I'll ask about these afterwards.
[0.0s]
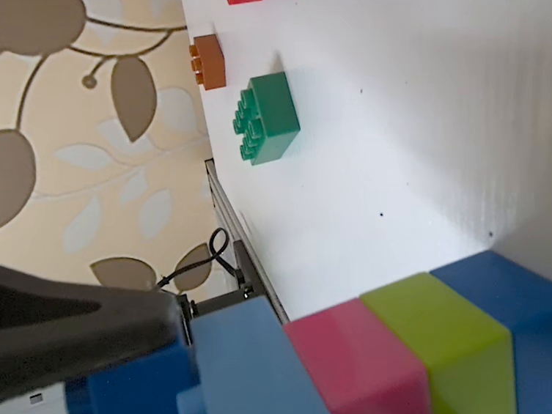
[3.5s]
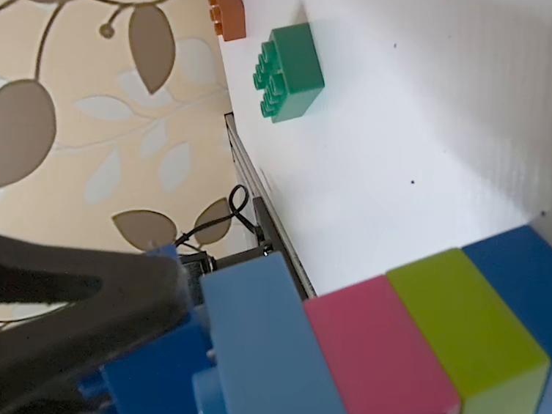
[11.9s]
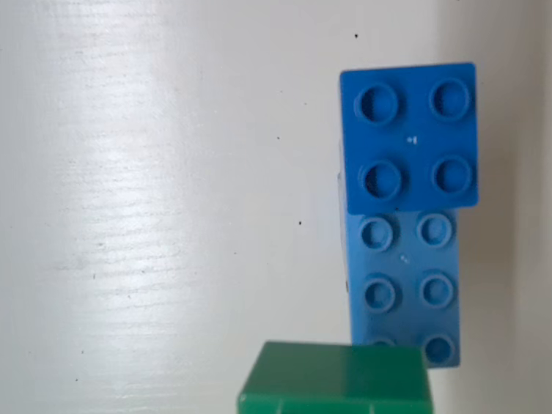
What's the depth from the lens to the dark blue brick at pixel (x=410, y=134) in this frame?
109 mm
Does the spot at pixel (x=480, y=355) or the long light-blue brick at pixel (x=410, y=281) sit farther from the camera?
the spot at pixel (x=480, y=355)
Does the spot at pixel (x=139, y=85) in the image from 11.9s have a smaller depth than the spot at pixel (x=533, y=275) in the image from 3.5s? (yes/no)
no
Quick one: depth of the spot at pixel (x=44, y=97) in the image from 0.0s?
746 mm
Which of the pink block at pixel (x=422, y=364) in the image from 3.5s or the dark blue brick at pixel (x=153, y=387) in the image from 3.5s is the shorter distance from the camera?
the pink block
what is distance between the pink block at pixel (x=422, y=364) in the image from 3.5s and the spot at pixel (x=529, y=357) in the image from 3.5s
19 mm
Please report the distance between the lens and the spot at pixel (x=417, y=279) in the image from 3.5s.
103 mm
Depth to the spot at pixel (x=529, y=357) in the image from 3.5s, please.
85 mm
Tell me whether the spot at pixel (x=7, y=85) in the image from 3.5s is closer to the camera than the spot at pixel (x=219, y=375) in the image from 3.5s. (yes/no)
no
